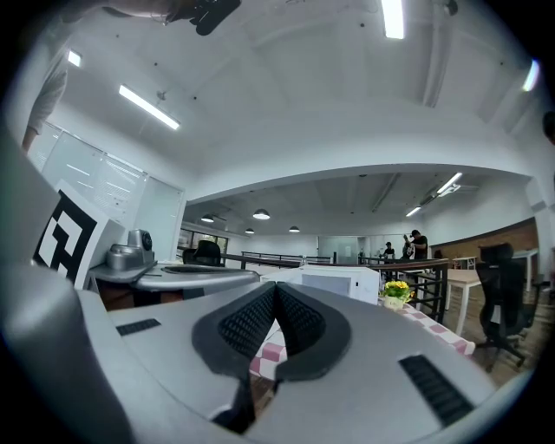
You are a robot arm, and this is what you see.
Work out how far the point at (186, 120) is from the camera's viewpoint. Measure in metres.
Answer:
1.942 m
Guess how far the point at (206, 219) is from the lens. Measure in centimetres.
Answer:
500.3 cm
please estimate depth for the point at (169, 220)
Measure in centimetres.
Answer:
253.6 cm
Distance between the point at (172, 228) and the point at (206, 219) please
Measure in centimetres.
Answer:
249.1 cm
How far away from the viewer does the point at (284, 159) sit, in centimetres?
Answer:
194.5 cm
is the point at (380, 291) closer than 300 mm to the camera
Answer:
no
